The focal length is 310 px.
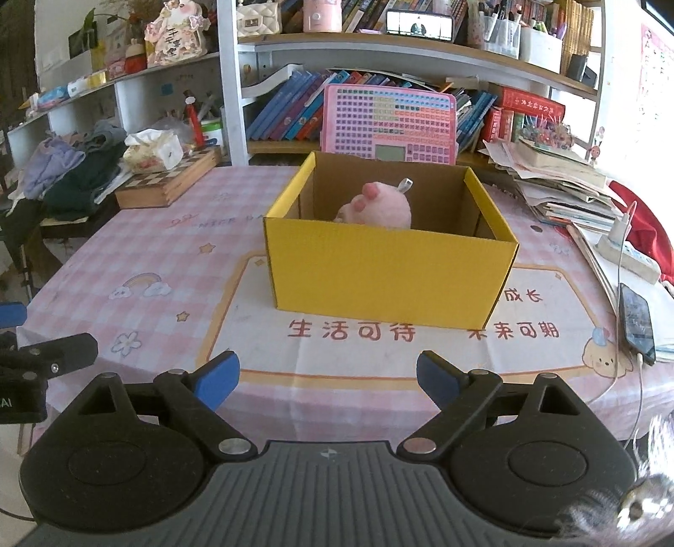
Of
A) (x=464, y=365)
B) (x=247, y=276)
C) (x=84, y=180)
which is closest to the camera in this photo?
(x=464, y=365)

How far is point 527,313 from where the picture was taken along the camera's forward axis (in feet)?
1.123

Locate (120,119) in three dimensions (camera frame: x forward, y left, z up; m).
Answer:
(0.731, 0.638, 0.500)

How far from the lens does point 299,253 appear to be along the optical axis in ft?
0.975

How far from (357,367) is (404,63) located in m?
0.837

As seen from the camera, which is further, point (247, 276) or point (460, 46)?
point (460, 46)

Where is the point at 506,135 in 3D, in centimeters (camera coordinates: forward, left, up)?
(69.4, -49.7, 39.7)

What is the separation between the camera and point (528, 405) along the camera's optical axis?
0.200 ft

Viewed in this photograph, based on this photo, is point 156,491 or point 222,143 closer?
point 156,491

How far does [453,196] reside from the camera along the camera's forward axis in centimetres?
43.6

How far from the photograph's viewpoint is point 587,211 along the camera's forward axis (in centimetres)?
48.5

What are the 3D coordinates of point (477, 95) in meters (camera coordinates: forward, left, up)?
(0.641, -0.393, 0.476)

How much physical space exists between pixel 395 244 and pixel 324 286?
0.087 meters

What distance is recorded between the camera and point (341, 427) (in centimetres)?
26.1

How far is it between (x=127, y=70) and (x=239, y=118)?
0.432m

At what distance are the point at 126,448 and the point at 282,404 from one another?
23.5cm

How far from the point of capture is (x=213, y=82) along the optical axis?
849 millimetres

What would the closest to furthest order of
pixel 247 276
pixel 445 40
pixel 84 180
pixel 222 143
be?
pixel 247 276 → pixel 445 40 → pixel 84 180 → pixel 222 143

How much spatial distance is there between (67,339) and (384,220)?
0.343 metres

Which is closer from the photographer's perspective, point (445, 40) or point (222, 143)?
point (445, 40)

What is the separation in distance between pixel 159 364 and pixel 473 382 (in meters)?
0.304

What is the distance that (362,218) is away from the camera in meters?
0.391

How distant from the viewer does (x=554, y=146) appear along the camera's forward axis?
0.616m
